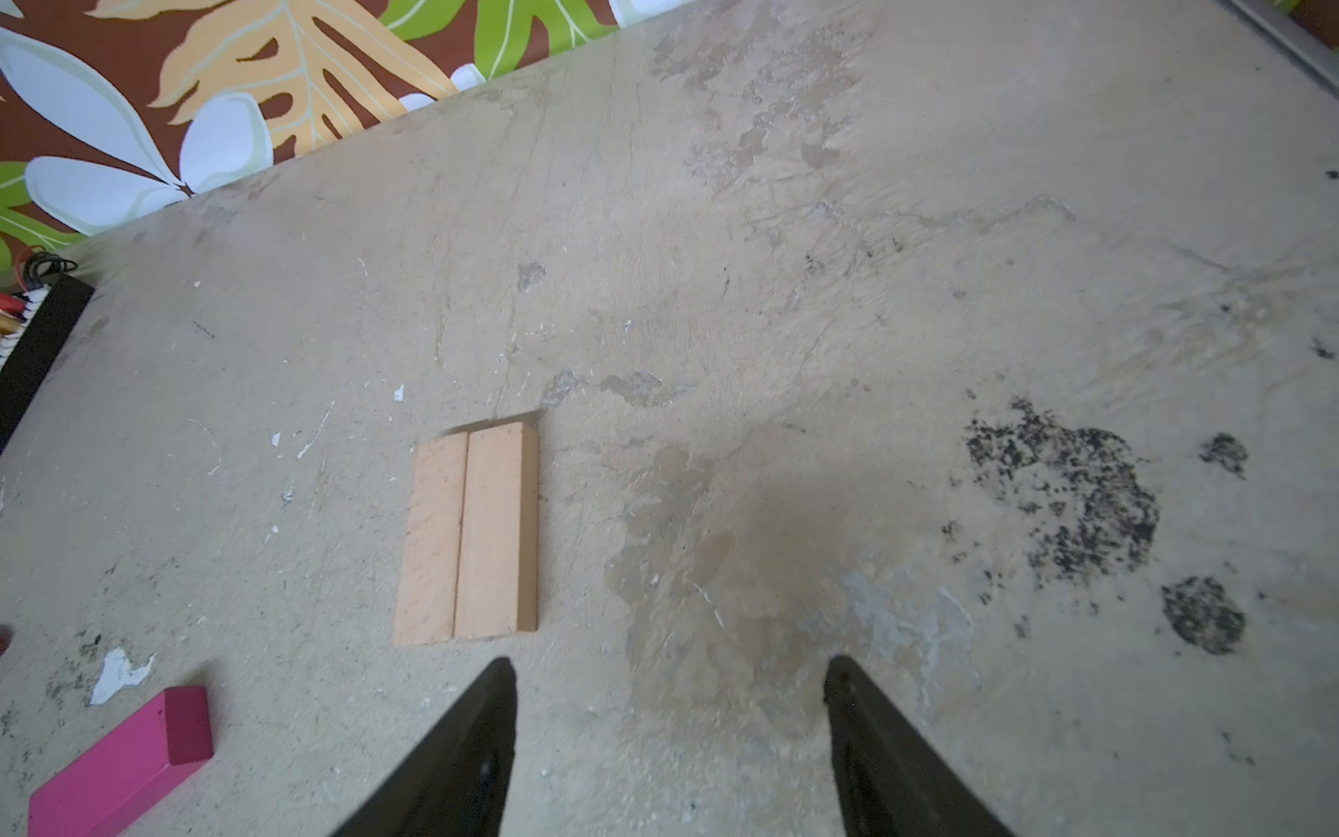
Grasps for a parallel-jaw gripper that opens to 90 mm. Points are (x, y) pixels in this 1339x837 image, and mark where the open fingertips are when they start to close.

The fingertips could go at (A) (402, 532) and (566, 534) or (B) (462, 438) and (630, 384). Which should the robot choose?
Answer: A

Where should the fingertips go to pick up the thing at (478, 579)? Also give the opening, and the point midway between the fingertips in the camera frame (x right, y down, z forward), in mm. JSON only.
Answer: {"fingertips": [[401, 546], [563, 518]], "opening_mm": 73, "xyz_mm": [-76, 44, 190]}

